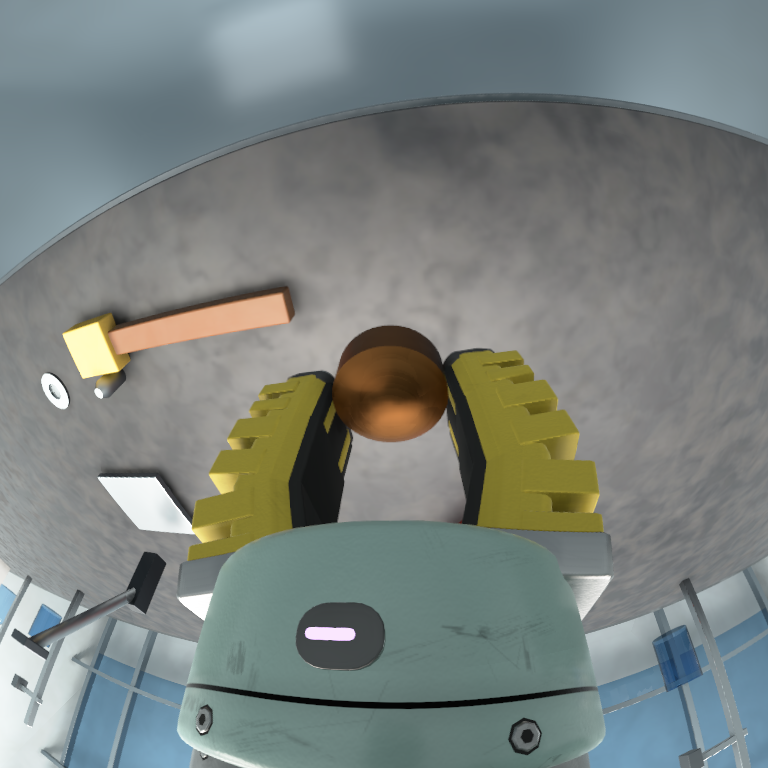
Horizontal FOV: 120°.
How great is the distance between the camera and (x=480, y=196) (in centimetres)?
23.2

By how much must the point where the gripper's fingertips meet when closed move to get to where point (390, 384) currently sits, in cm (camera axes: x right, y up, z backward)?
(-0.2, 1.1, 1.6)

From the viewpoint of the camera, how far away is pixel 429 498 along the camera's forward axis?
400mm

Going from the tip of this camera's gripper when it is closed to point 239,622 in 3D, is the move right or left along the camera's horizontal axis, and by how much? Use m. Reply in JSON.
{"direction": "left", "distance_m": 0.021}

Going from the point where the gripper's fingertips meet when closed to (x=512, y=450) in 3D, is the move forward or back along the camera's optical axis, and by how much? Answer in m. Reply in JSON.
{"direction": "back", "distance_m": 0.044}

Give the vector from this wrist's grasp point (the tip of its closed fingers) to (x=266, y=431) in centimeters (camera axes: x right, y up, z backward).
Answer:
(-3.5, -0.1, 2.4)

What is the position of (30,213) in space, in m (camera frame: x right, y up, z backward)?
(-1.587, 0.766, -0.958)

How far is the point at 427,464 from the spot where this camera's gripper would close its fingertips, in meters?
0.27

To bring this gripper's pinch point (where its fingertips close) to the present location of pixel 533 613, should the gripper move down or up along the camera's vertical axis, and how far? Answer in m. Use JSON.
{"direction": "down", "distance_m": 0.017}

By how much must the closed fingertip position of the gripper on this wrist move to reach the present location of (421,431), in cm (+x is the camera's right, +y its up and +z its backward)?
(0.9, -0.4, 0.1)

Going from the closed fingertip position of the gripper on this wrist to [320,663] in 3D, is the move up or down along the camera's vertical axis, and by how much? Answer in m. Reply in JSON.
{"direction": "down", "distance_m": 0.016}

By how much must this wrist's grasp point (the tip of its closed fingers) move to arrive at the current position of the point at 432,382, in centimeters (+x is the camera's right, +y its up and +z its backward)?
(1.1, 1.2, 1.2)

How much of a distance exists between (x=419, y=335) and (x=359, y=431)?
3.6 centimetres

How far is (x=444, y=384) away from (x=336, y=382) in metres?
0.03

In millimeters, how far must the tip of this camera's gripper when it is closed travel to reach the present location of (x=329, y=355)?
198

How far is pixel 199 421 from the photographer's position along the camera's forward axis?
352mm

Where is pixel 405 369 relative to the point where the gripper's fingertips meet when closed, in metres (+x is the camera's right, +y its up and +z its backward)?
(0.003, 0.015, 0.015)

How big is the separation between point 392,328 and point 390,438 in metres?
0.04

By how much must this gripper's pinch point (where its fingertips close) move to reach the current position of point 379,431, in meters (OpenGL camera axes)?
(-0.005, -0.003, 0.007)

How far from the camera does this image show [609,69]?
0.71 meters
